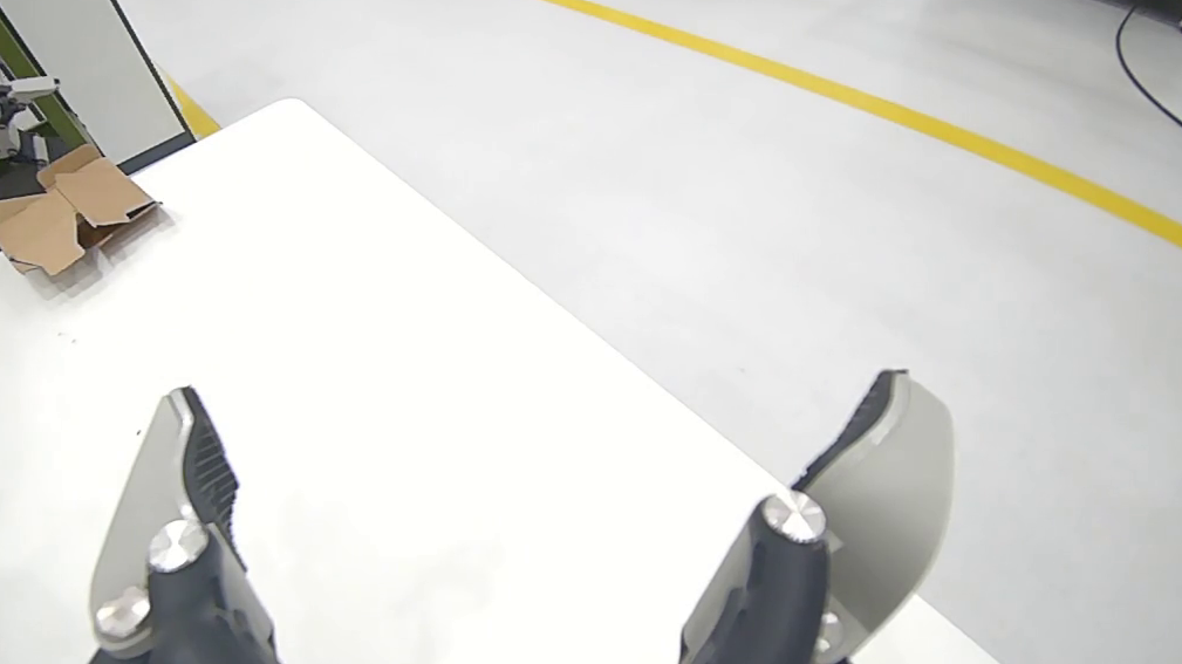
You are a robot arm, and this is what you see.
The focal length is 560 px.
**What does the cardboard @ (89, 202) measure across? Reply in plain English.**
The estimated width of the cardboard @ (89, 202) is 0.136 m.

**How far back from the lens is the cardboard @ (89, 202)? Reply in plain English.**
The distance between the lens and the cardboard @ (89, 202) is 0.552 m.

